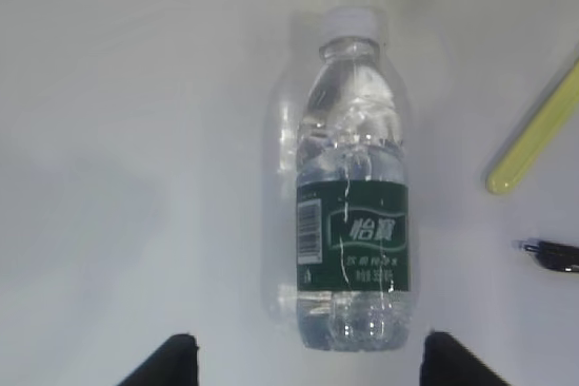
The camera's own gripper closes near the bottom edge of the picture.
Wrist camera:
end effector lateral offset to the black pen located at [554, 256] (inches; count right as positive) = 6
TCP advance needed to reach the cap located at [343, 21] (inches) = 8
L/R of the cap located at [343, 21] w.r.t. gripper = right
